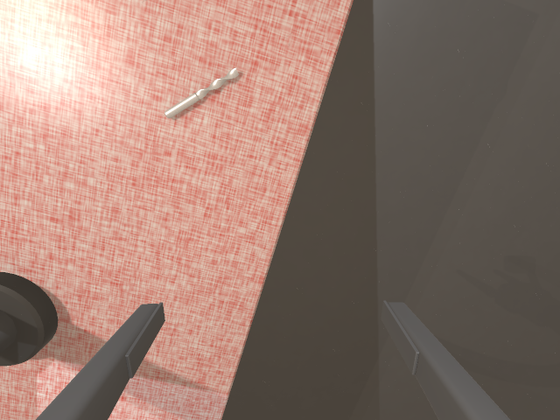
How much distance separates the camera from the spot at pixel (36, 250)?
250 millimetres
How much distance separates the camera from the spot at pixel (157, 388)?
295 millimetres
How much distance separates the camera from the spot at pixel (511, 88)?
805 millimetres
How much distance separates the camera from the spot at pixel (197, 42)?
210 millimetres
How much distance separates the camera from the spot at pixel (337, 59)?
771 millimetres
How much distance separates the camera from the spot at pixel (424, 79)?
791 millimetres
